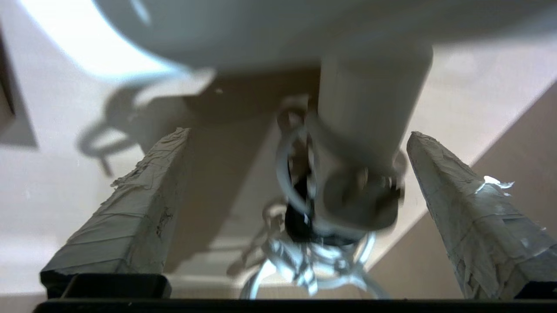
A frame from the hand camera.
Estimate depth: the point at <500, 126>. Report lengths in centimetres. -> 26.7 centimetres.
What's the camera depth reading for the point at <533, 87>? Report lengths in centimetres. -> 24.2 centimetres.
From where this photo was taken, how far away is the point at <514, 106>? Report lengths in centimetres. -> 25.4 centimetres.
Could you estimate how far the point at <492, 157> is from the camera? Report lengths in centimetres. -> 27.3 centimetres.
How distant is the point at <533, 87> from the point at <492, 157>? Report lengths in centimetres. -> 7.0 centimetres.
